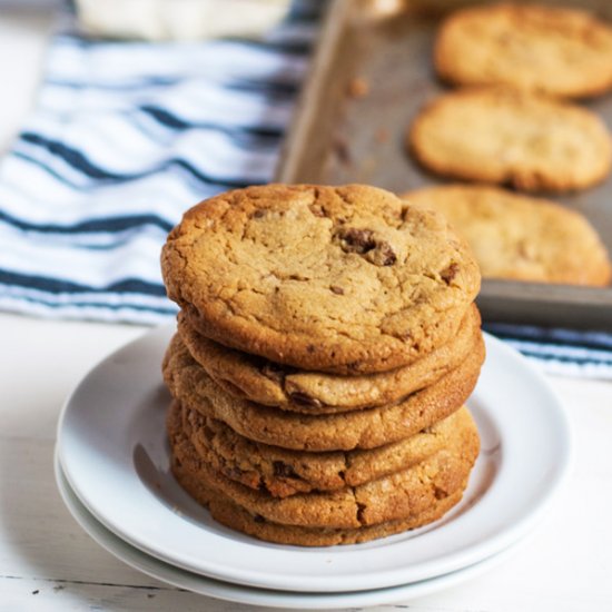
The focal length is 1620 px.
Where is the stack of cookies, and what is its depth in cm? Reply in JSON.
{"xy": [319, 362], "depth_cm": 46.5}
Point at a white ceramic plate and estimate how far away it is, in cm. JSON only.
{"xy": [205, 546], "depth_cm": 47.4}
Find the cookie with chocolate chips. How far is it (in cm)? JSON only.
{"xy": [319, 276], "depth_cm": 49.3}
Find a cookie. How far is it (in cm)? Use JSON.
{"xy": [327, 424], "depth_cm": 47.6}
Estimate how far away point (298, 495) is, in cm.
49.2
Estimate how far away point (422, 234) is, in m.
0.513
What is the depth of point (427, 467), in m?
0.503
